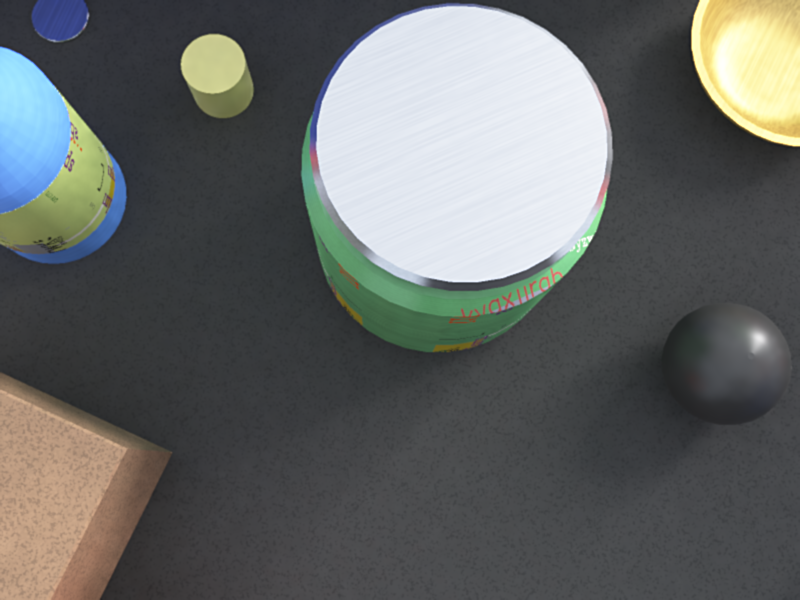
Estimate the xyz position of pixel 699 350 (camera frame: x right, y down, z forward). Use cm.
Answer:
(10.0, 1.7, 29.0)

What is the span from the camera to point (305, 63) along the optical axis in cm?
34.5

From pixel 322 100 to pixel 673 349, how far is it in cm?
15.0

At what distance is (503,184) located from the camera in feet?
0.758

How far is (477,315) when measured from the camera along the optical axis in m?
0.245

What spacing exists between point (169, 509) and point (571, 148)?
0.189m

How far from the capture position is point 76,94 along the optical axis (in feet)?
1.115

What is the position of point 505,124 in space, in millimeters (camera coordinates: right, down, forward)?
(28, -47, 234)

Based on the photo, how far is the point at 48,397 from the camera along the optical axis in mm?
305

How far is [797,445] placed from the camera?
0.322 meters

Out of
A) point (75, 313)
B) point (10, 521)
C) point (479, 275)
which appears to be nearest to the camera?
point (479, 275)

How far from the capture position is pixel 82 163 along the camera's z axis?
0.929ft

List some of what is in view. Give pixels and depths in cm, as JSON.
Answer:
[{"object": "ball", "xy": [726, 364], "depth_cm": 28.5}, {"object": "jar", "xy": [453, 173], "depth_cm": 23.1}]

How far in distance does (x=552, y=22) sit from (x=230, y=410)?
19.9 cm

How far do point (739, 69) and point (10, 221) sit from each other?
276 mm

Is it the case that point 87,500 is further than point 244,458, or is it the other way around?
point 244,458

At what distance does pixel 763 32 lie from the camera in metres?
0.349

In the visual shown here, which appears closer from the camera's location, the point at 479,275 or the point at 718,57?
the point at 479,275
